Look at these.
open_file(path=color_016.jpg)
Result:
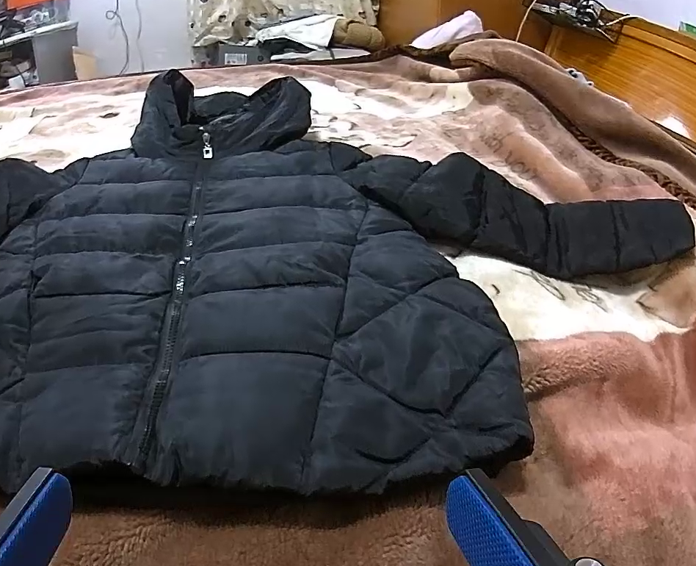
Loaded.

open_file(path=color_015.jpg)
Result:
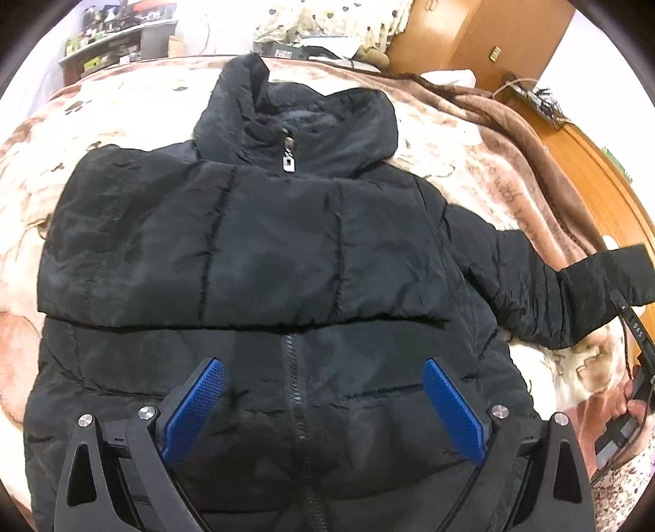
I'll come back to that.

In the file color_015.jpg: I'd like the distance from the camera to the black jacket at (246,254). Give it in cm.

The depth is 16.7 cm.

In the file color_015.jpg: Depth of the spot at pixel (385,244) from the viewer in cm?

It's roughly 20.8 cm from the lens.

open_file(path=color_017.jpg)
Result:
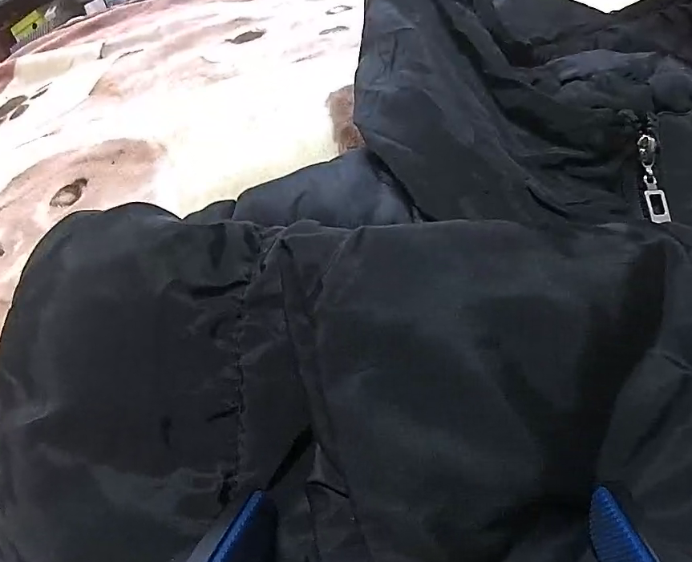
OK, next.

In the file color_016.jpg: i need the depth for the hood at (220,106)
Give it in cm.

About 76.0 cm from the camera.

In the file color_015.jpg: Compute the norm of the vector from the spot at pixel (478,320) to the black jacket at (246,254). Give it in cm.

approx 23.5 cm

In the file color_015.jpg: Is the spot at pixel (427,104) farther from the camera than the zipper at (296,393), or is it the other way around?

Probably the spot at pixel (427,104).

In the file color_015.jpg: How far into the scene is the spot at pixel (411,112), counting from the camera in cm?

59.7 cm.

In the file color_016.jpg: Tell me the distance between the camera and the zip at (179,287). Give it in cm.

Looks like 36.8 cm.

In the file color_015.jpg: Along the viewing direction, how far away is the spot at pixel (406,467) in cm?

Roughly 13.6 cm.

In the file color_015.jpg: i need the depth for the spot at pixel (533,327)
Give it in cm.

Close to 24.7 cm.

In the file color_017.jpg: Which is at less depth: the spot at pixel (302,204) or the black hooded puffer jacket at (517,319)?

The black hooded puffer jacket at (517,319), I think.

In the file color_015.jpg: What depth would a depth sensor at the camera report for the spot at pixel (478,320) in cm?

I'd say 23.2 cm.

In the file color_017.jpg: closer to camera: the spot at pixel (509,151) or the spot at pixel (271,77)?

The spot at pixel (509,151) is closer to the camera.

